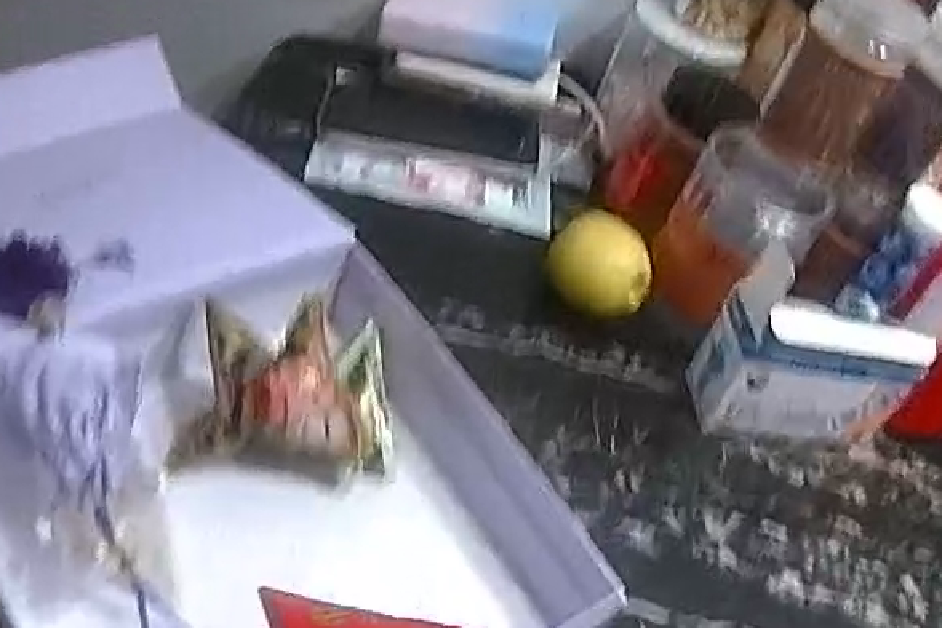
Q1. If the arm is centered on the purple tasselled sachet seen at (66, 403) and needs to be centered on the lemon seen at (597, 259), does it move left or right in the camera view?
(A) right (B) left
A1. (A) right

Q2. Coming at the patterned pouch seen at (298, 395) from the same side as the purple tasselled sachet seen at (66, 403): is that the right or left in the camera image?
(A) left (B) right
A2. (A) left

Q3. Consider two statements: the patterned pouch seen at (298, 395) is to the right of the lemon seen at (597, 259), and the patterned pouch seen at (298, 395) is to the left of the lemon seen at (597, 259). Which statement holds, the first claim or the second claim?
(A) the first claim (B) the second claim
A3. (B) the second claim

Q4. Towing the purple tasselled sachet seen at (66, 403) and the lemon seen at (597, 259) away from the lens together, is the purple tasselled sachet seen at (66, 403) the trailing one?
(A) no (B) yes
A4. (B) yes

